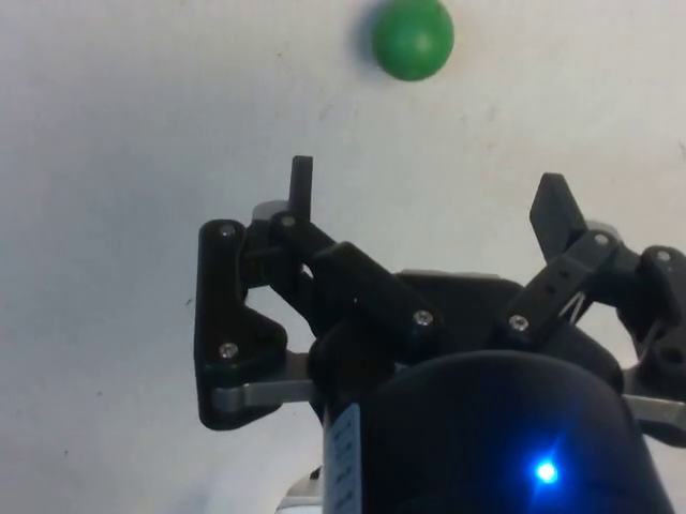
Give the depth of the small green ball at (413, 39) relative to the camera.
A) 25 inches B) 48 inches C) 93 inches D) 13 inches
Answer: D)
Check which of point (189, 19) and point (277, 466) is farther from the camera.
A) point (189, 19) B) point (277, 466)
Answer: B)
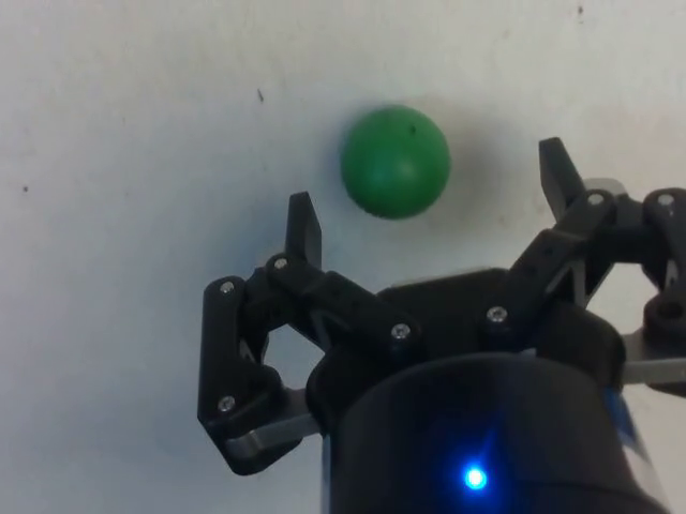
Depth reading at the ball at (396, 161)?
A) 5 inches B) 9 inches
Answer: B)
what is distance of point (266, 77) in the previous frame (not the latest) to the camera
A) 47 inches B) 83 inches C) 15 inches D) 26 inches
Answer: C)
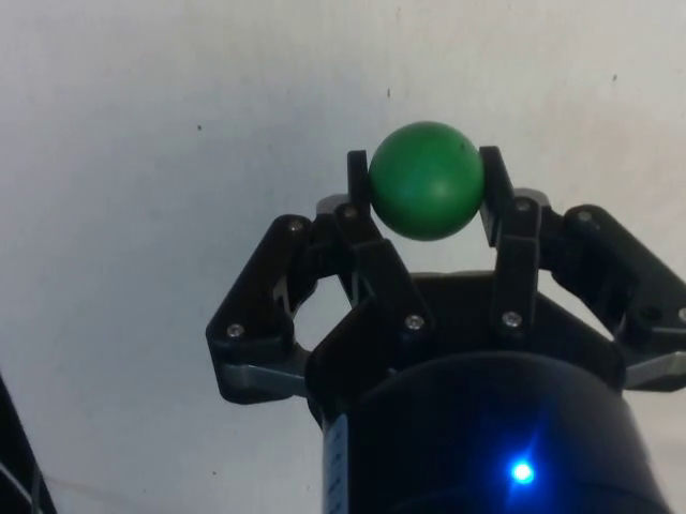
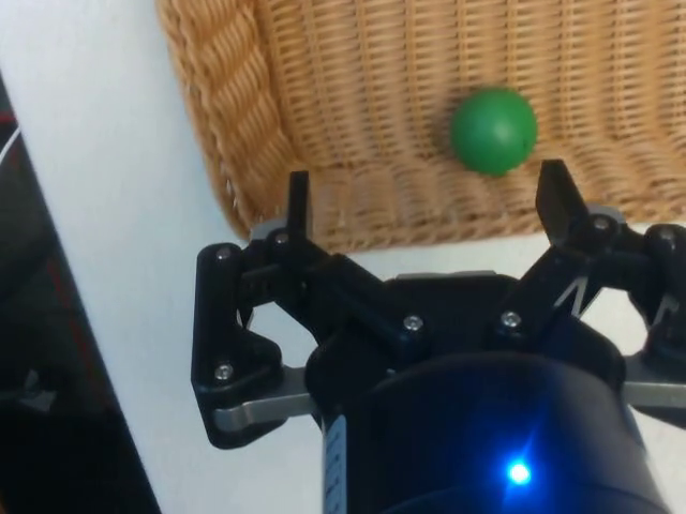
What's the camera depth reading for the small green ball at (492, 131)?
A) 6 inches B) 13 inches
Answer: B)
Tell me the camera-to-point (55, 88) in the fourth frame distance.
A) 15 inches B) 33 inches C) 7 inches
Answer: A)
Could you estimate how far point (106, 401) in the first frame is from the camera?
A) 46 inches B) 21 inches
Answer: B)
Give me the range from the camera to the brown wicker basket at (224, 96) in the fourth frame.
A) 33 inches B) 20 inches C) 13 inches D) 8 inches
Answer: C)
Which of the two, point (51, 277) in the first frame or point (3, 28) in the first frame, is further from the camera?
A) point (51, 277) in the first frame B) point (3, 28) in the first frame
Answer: A)
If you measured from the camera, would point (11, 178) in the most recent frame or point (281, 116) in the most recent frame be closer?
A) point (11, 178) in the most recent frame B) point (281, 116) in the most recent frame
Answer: B)
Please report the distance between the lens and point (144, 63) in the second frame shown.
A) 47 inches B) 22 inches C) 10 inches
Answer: C)
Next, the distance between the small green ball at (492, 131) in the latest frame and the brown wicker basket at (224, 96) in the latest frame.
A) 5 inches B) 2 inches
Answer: A)
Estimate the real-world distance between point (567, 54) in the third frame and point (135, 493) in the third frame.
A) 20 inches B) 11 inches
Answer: A)
